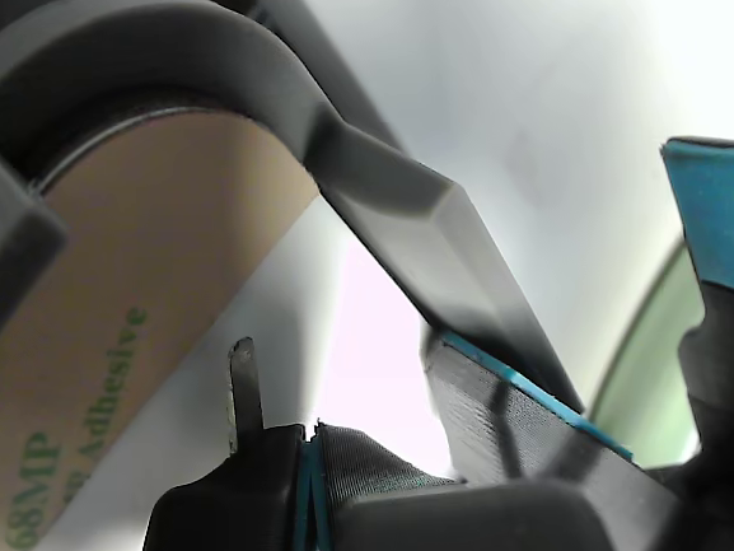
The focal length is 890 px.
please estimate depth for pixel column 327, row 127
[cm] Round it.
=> 12
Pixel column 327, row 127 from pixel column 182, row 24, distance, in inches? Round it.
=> 1
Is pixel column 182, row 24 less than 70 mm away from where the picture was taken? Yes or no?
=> No.
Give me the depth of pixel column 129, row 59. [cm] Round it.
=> 9
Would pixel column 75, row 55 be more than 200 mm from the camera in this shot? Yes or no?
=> No.
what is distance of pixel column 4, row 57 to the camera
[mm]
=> 83
